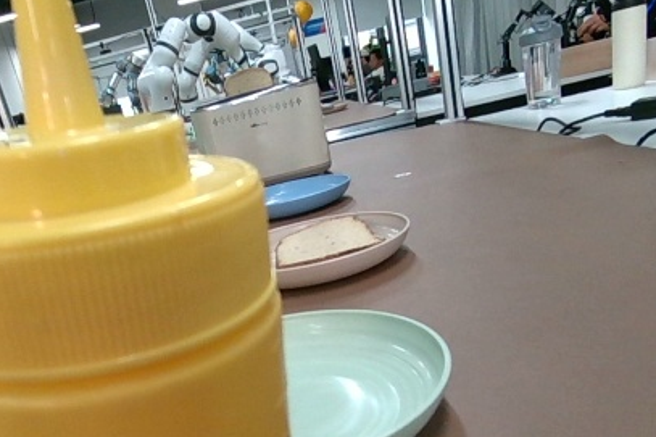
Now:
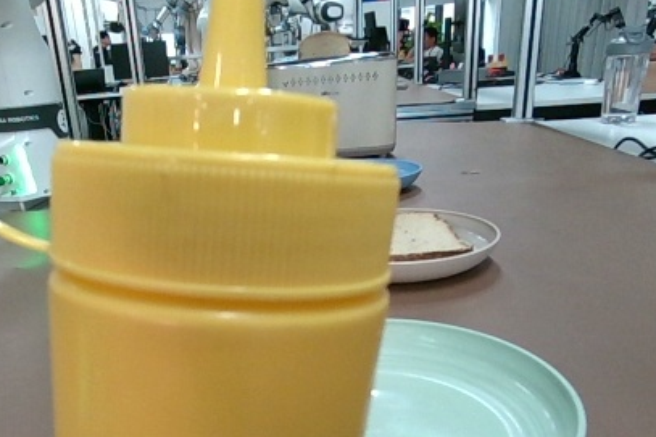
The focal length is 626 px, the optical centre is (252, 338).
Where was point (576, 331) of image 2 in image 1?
[475, 296]
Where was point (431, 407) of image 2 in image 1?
[329, 383]
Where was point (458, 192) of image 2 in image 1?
[386, 194]
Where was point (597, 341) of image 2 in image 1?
[492, 301]
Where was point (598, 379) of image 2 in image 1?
[488, 333]
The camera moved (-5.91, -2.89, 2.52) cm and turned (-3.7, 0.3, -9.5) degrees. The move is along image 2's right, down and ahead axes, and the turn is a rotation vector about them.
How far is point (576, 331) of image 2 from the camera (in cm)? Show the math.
In image 1: (475, 296)
Lens distortion: small
Corrected for the turn = (475, 296) rotated by (3.7, -0.3, 9.5) degrees = (480, 293)
Shift in x = 480 - 576 = -96 px
Pixels from centre = 480 - 252 = 228 px
Depth = (focal length × move right - pixels from centre × move ahead) / shift = (626 × (-5.91) - 228 × 2.52) / (-96) = (-3699.66 - 574.56) / (-96) = -4274.22 / (-96) = 44.5 cm
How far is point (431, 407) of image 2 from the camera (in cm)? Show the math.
In image 1: (329, 383)
Lens distortion: small
Corrected for the turn = (329, 383) rotated by (3.7, -0.3, 9.5) degrees = (320, 354)
Shift in x = 320 - 431 = -111 px
Pixels from centre = 320 - 252 = 68 px
Depth = (focal length × move right - pixels from centre × move ahead) / shift = (626 × (-5.91) - 68 × 2.52) / (-111) = (-3699.66 - 171.36) / (-111) = -3871.02 / (-111) = 34.9 cm
